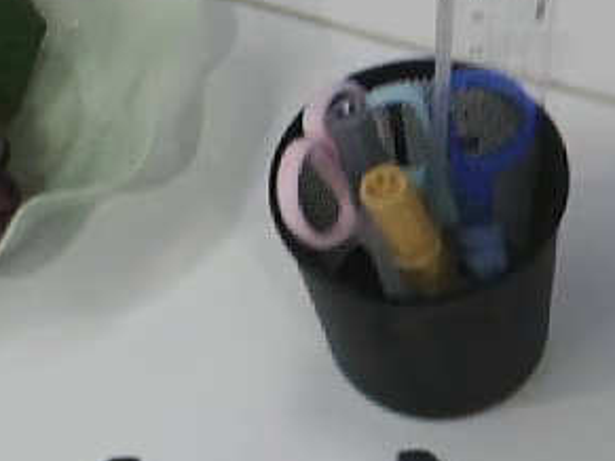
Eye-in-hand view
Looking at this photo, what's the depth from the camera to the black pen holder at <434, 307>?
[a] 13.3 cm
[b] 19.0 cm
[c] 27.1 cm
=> [c]
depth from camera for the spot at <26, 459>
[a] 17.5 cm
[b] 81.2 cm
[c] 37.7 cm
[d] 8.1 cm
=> [c]
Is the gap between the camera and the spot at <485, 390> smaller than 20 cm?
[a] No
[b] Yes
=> [a]
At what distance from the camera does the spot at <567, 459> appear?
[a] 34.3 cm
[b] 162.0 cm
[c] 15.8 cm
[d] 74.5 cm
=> [a]
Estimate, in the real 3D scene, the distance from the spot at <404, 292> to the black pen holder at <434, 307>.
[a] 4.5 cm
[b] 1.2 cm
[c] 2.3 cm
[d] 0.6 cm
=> [c]
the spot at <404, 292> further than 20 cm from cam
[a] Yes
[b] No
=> [a]
